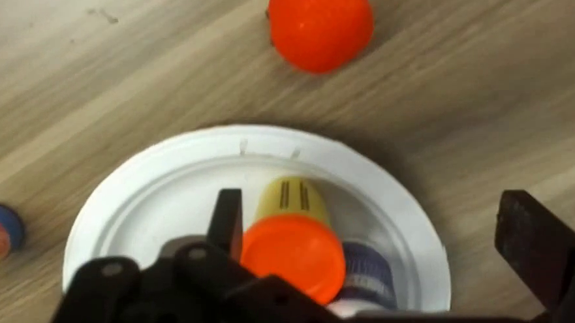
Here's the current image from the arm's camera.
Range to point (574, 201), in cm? approximately 26.3 cm
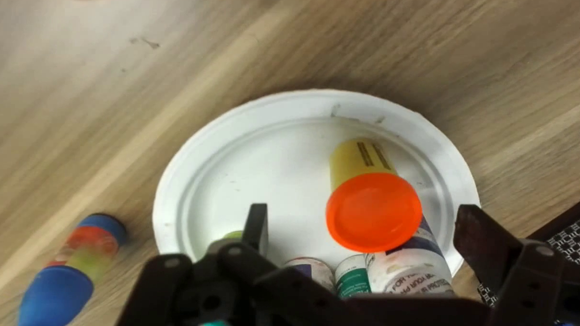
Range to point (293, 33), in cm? approximately 19.3 cm
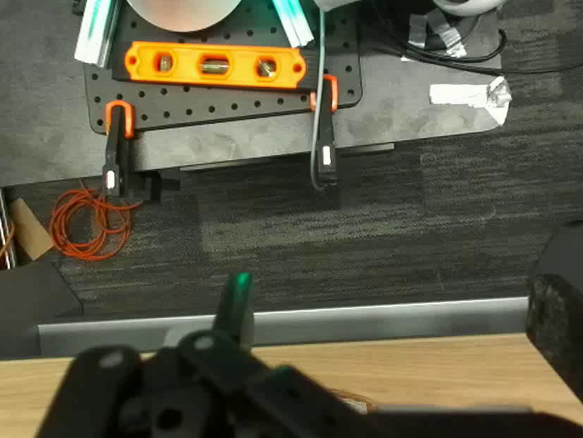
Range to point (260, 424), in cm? approximately 8.9 cm
